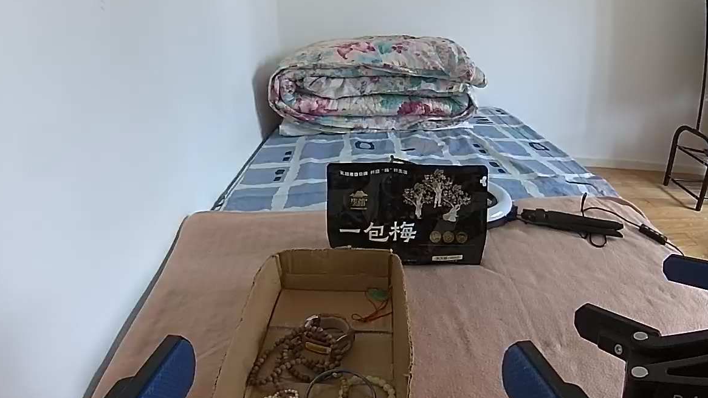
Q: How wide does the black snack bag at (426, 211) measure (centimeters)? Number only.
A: 14.7
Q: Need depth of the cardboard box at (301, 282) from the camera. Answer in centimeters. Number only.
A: 51.1
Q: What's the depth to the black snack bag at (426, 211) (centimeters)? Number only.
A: 53.4
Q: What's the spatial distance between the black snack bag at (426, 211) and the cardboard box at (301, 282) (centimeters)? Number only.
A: 20.5
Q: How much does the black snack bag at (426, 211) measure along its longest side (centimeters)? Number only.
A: 23.3
